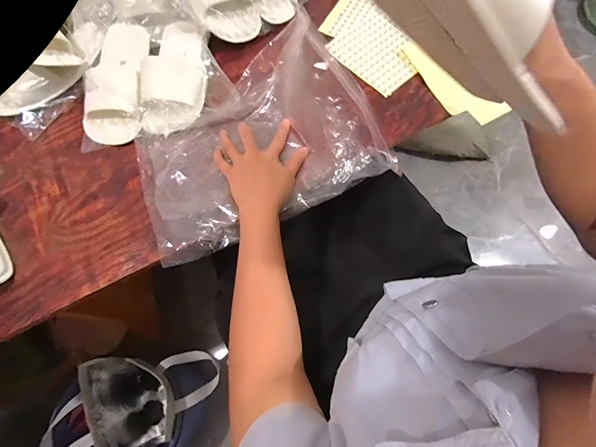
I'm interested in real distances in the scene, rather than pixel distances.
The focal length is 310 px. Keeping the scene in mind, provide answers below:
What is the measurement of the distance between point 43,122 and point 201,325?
2.752 ft

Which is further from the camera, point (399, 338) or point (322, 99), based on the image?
point (322, 99)

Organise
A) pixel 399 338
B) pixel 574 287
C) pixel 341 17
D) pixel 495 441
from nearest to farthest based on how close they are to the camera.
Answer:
1. pixel 495 441
2. pixel 574 287
3. pixel 399 338
4. pixel 341 17

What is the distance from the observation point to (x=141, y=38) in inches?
21.53

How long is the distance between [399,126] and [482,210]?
93.3 cm

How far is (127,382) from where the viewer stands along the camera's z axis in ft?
2.898

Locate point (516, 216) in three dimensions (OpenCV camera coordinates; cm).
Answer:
(86.2, -2.9, 122.5)

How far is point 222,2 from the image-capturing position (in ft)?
1.734

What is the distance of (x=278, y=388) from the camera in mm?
330

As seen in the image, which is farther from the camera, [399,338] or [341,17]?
[341,17]

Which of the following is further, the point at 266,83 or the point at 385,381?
the point at 266,83

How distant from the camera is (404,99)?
0.540 meters

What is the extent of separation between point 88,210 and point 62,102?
21.9 cm

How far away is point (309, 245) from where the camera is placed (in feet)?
1.837

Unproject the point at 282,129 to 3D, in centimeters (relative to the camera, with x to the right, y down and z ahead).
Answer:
(-2.4, -14.8, 48.6)

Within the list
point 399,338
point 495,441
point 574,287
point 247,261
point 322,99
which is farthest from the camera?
point 322,99

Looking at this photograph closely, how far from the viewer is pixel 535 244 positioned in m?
1.161

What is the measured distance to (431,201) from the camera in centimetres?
127.4

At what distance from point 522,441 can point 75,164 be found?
0.603m

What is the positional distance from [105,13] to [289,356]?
2.165 feet

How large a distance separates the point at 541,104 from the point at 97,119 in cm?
57.6

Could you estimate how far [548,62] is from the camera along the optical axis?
26.6cm

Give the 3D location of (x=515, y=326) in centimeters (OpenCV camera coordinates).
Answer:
(16.3, 7.7, 23.2)
